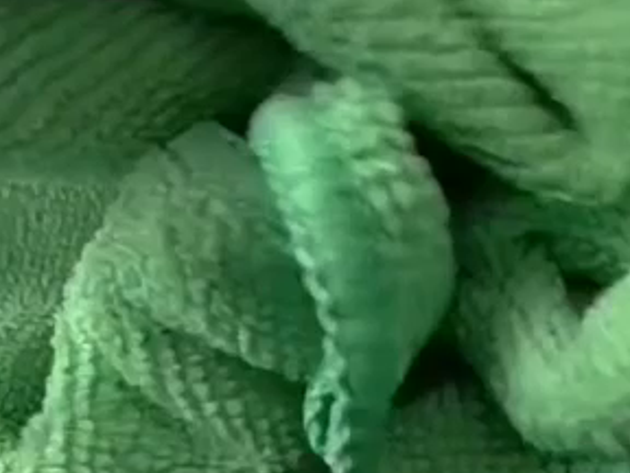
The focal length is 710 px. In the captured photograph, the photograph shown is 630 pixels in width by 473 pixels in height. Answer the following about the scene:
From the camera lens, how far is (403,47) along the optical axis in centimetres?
7.8

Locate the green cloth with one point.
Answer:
(357, 287)

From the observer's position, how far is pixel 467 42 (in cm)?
7.8

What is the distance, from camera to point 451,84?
7.8cm

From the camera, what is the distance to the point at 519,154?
3.00 inches

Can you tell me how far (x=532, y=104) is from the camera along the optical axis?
0.08 meters
